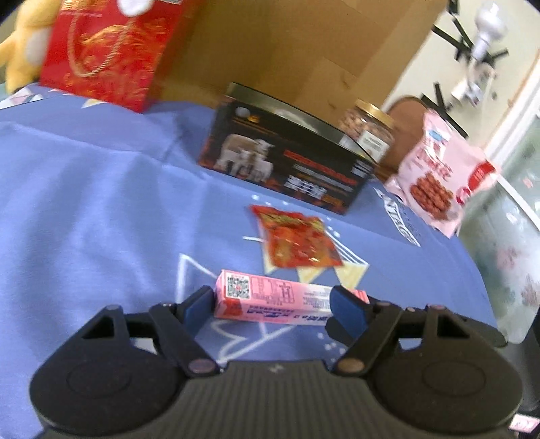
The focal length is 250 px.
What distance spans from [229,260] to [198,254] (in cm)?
2.4

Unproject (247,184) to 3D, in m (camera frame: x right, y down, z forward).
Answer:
(-0.032, -0.053, 0.275)

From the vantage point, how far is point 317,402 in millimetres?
45

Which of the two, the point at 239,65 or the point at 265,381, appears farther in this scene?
the point at 239,65

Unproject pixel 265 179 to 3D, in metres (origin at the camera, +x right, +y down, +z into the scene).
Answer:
(-0.012, -0.059, 0.278)

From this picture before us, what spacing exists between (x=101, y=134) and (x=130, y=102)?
0.332 feet

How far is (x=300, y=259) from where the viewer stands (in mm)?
220

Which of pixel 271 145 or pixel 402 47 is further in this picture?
pixel 402 47

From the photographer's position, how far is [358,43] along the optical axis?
35.2cm

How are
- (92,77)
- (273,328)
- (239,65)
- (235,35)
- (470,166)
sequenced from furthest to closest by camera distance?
1. (470,166)
2. (239,65)
3. (235,35)
4. (92,77)
5. (273,328)

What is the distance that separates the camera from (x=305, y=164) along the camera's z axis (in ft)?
0.887

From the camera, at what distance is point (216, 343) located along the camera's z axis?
13.7 centimetres

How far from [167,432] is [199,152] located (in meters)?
0.277

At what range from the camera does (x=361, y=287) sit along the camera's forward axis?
23.8 centimetres

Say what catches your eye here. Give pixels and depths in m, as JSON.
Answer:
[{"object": "blue-clothed counter", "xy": [84, 189], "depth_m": 0.157}]

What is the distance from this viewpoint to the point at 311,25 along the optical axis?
12.84 inches

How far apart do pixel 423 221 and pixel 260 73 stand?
1.485ft

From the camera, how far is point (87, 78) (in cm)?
22.4
